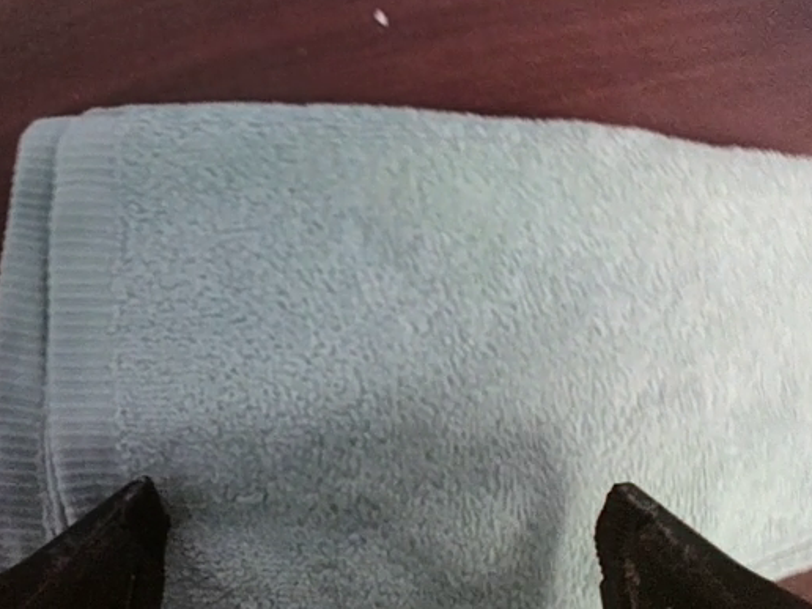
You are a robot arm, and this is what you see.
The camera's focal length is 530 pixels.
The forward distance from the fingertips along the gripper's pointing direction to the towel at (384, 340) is 26 mm.
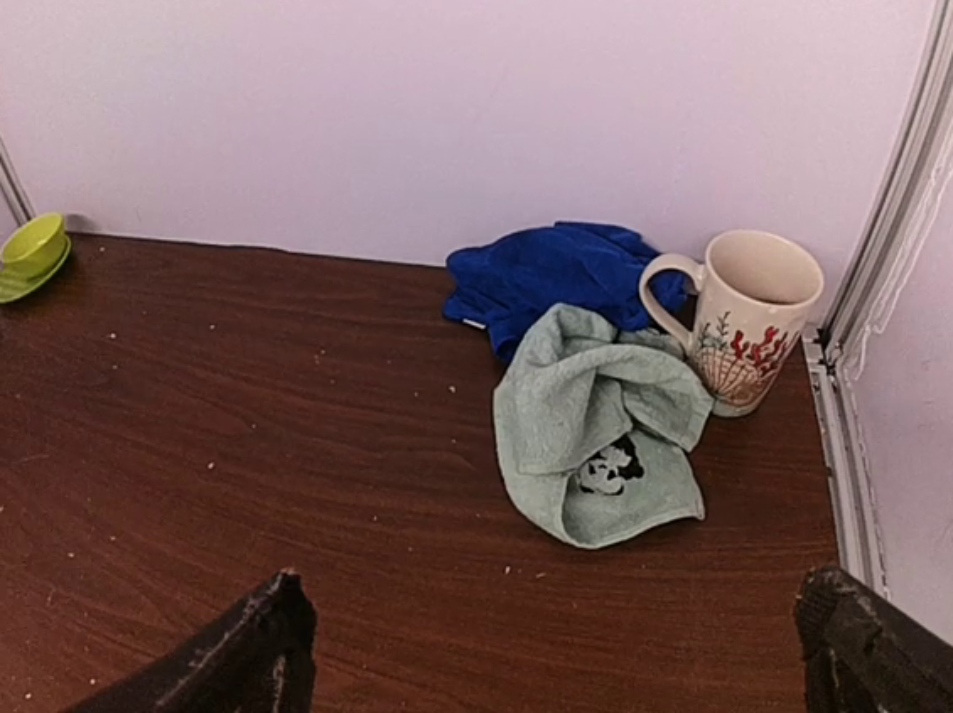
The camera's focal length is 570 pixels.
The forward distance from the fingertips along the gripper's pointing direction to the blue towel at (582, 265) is 407 mm.
